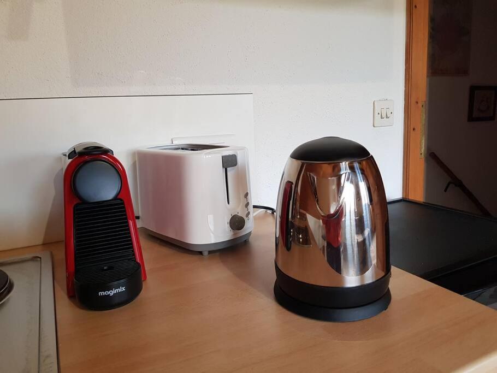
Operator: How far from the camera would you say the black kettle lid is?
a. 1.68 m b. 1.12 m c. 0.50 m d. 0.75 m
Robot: d
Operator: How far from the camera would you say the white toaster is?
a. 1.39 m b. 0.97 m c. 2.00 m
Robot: b
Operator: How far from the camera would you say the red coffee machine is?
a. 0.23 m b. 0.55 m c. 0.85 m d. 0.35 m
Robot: c
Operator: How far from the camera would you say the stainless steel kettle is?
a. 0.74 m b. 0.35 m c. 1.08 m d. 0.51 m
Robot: a
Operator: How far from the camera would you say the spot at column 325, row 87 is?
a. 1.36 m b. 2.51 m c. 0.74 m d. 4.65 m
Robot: a
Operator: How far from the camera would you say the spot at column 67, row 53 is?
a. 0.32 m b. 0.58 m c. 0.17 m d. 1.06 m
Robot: d
